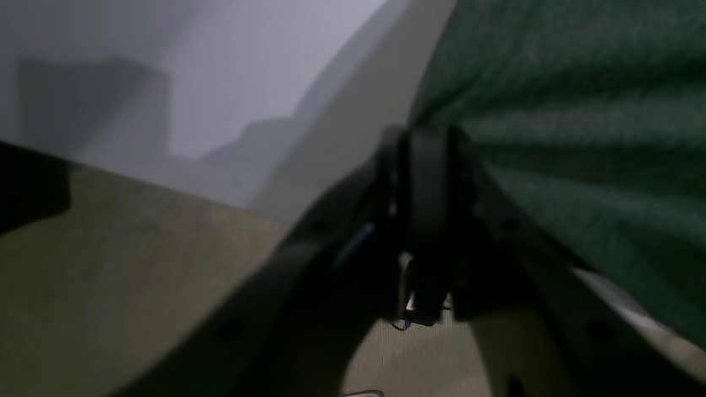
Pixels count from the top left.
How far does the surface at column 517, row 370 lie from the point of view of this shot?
7.6cm
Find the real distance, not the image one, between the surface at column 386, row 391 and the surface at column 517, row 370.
118.9cm
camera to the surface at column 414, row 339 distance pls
111.7cm
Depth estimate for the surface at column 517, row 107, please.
15.3cm
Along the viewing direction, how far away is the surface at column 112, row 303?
110.1cm
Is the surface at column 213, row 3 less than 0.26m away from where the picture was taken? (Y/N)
Y
